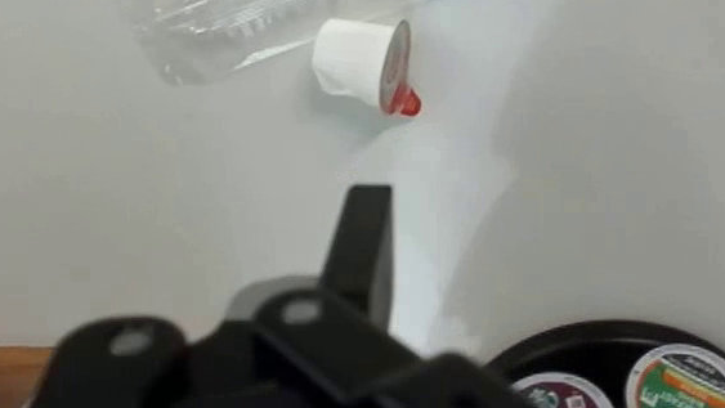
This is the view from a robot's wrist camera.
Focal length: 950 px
Question: width of the small white creamer cup located at (353, 59)? Measure in mm.
Answer: 35 millimetres

Question: Work out how far the small white creamer cup located at (353, 59) is from the camera's viewpoint. Measure in mm.
Answer: 326 millimetres

